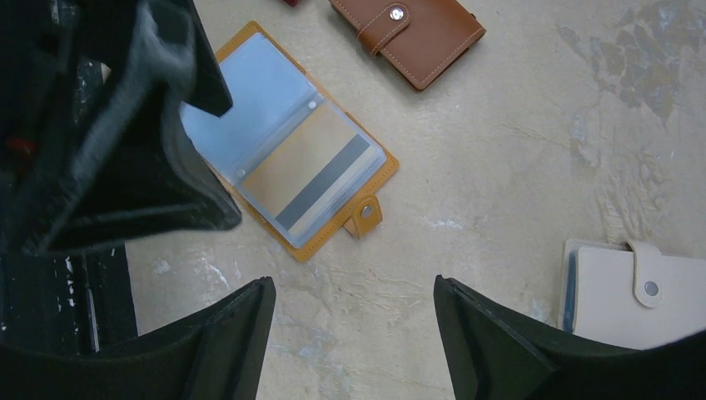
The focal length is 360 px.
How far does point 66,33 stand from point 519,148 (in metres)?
0.278

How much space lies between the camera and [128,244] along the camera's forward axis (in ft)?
0.840

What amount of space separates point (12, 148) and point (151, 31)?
0.081m

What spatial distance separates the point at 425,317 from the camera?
26.4cm

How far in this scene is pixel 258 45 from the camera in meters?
0.268

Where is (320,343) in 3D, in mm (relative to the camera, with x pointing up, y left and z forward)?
(-99, 28, 257)

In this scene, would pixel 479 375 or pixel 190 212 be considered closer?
pixel 479 375

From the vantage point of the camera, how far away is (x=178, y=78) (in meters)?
0.082

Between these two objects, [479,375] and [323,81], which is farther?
[323,81]

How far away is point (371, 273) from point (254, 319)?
0.155 metres

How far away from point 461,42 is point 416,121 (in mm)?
65

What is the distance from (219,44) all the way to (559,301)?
0.326 m

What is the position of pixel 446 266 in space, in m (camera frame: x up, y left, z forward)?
(-0.046, -0.065, 0.270)

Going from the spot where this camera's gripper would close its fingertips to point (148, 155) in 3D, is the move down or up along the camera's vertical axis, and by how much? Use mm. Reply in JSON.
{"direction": "up", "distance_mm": 52}

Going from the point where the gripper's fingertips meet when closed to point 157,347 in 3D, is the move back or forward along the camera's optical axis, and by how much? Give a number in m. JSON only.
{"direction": "back", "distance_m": 0.075}

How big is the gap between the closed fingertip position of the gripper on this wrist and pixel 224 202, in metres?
0.070

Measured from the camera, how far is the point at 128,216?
0.140 m

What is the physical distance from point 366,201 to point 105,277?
0.194 metres

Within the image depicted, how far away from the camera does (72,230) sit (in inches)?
5.02

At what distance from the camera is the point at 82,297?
0.251 metres

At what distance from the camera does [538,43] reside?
29.6cm

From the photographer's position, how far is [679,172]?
11.51 inches

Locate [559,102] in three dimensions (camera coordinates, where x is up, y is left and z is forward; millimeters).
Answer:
(82, -163, 291)

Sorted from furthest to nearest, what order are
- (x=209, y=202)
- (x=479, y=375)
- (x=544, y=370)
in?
1. (x=209, y=202)
2. (x=479, y=375)
3. (x=544, y=370)

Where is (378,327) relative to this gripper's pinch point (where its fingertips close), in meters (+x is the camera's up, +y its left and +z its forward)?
(-0.053, -0.016, 0.115)

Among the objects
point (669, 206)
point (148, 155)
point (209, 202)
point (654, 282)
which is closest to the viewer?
point (148, 155)

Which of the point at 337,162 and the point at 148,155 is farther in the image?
the point at 337,162
